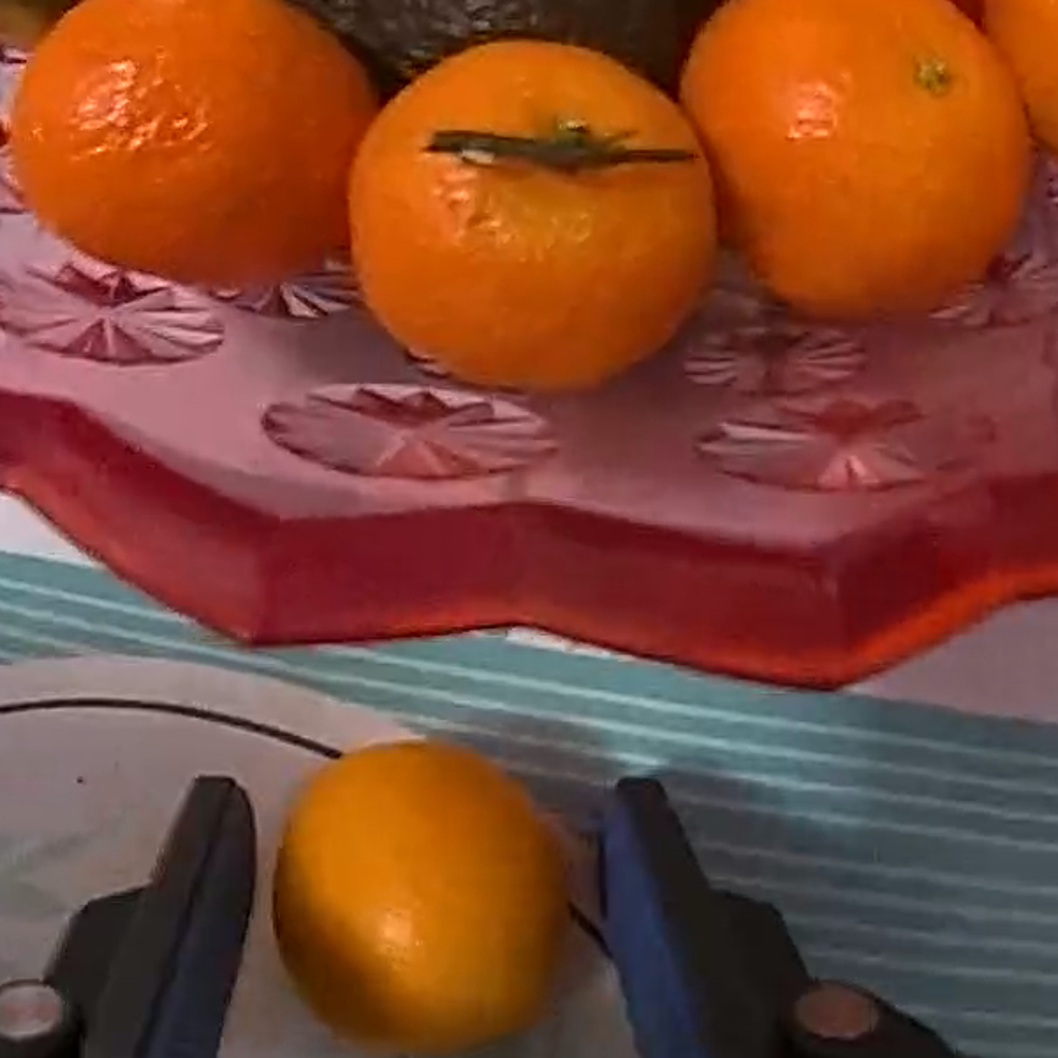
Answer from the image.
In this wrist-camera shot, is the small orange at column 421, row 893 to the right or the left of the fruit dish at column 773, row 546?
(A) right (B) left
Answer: (B)
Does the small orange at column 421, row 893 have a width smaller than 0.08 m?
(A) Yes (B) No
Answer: (A)
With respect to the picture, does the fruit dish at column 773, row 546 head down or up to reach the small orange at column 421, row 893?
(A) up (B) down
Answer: (B)
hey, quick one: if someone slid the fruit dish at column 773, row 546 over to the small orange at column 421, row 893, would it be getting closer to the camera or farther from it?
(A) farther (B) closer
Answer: (A)
